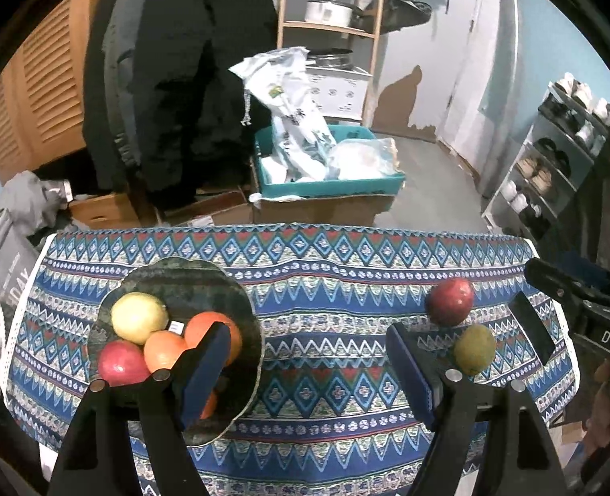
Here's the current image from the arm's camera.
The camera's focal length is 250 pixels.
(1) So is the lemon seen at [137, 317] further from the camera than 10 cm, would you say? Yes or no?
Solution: Yes
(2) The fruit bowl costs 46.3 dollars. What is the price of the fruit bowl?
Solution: The fruit bowl costs 46.3 dollars.
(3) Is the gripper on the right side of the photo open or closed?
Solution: The gripper on the right is open.
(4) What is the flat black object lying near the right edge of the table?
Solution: It looks like a smartphone.
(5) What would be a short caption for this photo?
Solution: Robot grippers over a table with fruit
